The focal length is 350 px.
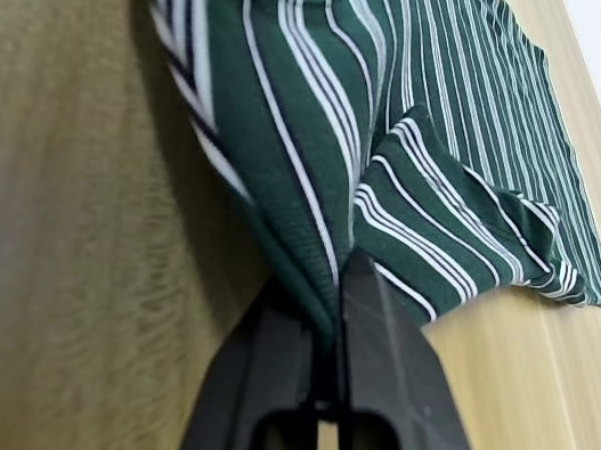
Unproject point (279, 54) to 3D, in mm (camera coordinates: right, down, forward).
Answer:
(-7, -55, 112)

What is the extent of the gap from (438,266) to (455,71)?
0.162 meters

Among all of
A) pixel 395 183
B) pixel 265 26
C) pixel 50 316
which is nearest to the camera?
pixel 50 316

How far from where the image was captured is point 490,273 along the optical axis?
182 mm

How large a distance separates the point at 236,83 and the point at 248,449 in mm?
86

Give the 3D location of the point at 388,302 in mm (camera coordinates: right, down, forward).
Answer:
(17, 15, 69)

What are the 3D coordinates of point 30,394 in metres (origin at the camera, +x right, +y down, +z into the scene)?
(-0.062, 0.039, 0.078)

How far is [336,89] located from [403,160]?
0.057 meters

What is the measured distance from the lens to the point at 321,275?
0.070 metres

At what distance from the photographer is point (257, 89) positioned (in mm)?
98

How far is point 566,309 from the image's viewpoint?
0.918ft

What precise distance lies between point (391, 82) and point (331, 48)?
2.37 inches

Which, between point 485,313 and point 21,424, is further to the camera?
point 485,313

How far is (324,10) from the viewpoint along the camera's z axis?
14.1 cm

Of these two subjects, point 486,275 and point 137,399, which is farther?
point 486,275

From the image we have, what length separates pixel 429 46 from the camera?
223 mm

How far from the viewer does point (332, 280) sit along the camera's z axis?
0.233 ft

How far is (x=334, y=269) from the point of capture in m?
0.073

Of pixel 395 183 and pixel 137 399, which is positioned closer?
pixel 137 399

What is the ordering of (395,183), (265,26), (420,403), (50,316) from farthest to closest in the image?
(395,183) > (265,26) > (50,316) > (420,403)

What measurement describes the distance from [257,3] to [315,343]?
0.110 m

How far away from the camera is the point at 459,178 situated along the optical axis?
19.4 centimetres

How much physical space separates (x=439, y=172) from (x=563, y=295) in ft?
0.564
